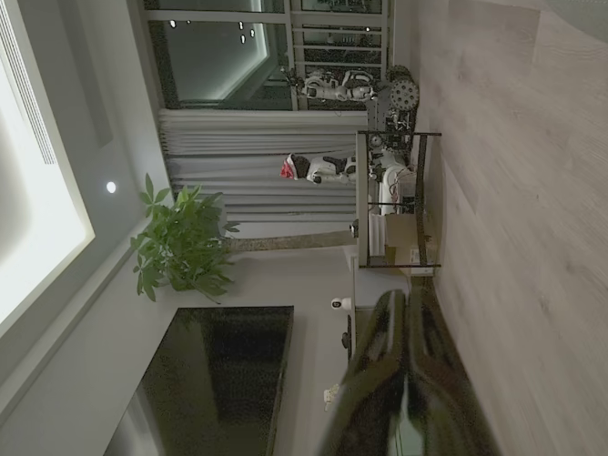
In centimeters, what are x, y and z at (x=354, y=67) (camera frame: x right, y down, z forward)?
(40.4, -127.1, 360.9)

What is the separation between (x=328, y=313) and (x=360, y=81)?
1675mm

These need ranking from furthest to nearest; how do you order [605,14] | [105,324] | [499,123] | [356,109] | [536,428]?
[356,109]
[105,324]
[499,123]
[536,428]
[605,14]

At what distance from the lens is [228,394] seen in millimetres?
2467

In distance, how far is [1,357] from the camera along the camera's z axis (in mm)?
2992

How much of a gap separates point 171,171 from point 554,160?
3.787 meters

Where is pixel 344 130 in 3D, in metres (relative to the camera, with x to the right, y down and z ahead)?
(0.346, -0.817, 3.844)

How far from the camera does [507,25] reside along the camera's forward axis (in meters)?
1.310

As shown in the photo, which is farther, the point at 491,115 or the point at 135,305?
the point at 135,305

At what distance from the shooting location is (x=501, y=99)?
4.574 feet

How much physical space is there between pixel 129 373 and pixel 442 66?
8.054 feet

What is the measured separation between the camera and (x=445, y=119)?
7.442 feet

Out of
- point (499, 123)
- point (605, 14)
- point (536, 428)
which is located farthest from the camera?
point (499, 123)

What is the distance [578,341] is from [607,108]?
507 millimetres

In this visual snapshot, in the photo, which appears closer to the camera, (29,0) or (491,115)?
(491,115)

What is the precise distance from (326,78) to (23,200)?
7.430 ft

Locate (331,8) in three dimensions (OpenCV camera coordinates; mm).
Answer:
(227, -1760, 3679)

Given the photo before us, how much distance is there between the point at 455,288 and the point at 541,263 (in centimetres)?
107.5

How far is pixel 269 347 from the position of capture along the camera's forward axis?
2.691 m

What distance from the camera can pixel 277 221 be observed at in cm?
407.9

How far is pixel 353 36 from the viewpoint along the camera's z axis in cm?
374.9

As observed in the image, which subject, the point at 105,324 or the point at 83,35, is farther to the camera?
the point at 83,35

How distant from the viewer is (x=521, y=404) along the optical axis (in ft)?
4.241
